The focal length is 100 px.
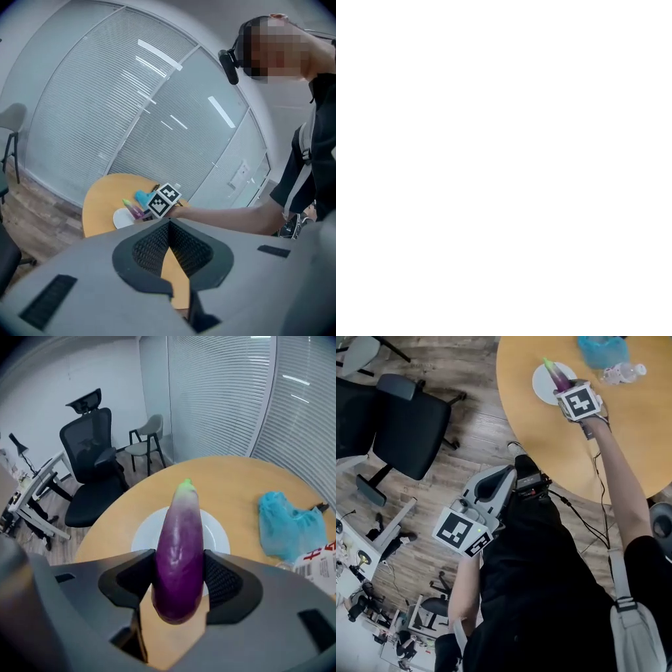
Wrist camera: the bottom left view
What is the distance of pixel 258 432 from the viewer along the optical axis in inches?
13.99

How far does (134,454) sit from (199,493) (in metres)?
1.242

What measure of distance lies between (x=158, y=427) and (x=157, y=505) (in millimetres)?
1260

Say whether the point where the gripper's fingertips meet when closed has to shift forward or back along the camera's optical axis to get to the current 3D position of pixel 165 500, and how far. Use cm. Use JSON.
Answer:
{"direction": "forward", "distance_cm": 12.0}

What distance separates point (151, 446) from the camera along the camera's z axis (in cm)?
114.5

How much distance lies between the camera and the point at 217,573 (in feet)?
0.195

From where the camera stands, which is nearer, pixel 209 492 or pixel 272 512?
pixel 272 512

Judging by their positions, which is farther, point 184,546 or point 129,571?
point 184,546

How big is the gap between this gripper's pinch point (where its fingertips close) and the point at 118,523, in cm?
14.7

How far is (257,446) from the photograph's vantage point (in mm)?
409

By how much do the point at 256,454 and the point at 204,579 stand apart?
0.740 m

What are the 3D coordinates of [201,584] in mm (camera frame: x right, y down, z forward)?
(27, 72, 71)

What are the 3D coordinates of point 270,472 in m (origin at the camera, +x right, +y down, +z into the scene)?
(0.416, -0.133, 0.273)

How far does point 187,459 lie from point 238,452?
0.741 m

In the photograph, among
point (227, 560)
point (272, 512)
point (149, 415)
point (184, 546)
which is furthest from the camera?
point (149, 415)

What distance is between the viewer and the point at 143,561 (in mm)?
74

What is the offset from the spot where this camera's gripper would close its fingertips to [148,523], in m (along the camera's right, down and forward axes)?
(-0.044, -0.015, 0.075)

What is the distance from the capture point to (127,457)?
2.153 m

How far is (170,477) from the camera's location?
278 millimetres

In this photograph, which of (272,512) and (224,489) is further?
(224,489)

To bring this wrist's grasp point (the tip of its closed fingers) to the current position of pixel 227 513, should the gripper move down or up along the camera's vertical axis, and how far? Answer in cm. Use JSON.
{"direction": "up", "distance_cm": 3.1}

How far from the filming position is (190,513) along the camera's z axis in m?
0.099

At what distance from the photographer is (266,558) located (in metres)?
0.121

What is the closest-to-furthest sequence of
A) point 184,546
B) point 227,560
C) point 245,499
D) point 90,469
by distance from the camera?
point 227,560, point 184,546, point 245,499, point 90,469

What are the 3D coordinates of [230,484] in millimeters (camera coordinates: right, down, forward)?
(173, -55, 243)

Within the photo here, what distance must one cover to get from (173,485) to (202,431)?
878 millimetres

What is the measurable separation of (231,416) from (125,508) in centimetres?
84.3
